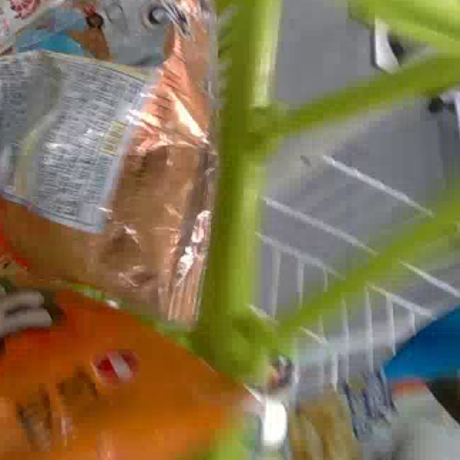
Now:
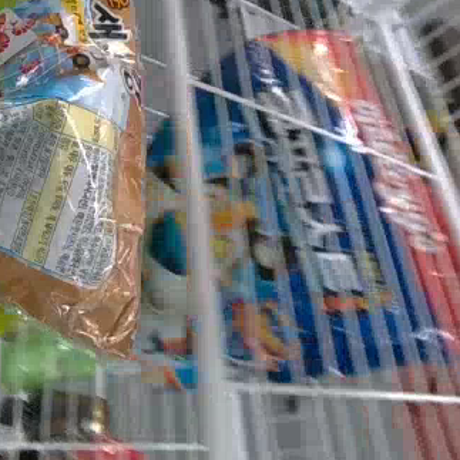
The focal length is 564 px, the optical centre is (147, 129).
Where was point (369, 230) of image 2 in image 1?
out of view
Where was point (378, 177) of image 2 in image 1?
out of view
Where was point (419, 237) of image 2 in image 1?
out of view
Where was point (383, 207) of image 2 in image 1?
out of view
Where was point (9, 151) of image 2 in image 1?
moved
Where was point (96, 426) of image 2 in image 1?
out of view
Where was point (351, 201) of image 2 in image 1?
out of view
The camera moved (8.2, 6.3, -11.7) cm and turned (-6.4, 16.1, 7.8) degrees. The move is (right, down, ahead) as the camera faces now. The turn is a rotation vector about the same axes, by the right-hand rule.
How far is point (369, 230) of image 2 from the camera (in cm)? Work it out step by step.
Match in image 1: out of view, so can't triangulate
Depth by eye ≈ 40.5 cm
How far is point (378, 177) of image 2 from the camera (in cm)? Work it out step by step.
Match in image 1: out of view, so can't triangulate
Depth by eye ≈ 42.3 cm
